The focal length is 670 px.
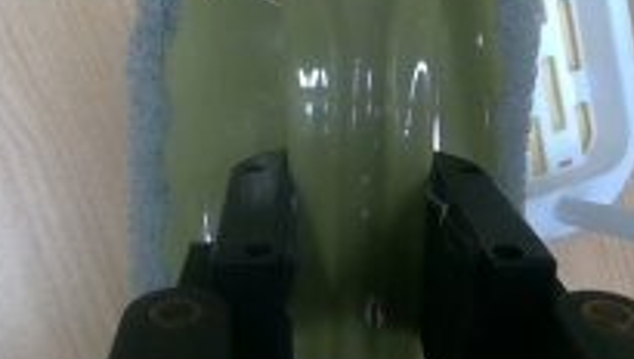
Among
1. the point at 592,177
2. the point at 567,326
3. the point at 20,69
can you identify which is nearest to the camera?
the point at 567,326

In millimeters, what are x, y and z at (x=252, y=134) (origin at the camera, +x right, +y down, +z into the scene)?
(-10, -7, 105)

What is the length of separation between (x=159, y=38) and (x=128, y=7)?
0.229 ft

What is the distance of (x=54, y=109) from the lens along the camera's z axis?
17.0 centimetres

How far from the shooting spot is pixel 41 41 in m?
0.17

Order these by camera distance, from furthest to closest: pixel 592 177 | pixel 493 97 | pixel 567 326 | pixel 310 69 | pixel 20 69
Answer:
1. pixel 592 177
2. pixel 20 69
3. pixel 493 97
4. pixel 310 69
5. pixel 567 326

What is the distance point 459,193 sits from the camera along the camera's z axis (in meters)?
0.09

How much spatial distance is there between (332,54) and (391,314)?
1.51 inches

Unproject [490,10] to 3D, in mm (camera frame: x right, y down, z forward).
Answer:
(31, -30, 122)

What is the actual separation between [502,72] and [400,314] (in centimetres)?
5.6

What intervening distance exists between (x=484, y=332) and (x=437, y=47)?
0.04 meters

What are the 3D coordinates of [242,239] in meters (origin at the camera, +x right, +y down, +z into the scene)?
(-0.009, 0.007, 0.081)

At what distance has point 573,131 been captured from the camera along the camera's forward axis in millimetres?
205

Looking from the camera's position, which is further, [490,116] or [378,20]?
[490,116]

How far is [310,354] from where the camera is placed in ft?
0.32

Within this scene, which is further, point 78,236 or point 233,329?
point 78,236

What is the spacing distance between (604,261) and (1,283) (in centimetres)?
18.7

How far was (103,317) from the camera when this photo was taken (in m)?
0.18

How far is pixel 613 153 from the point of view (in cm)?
19.9

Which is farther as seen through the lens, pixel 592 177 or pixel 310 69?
pixel 592 177

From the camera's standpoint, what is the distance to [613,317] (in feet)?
0.24

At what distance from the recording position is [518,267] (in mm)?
77
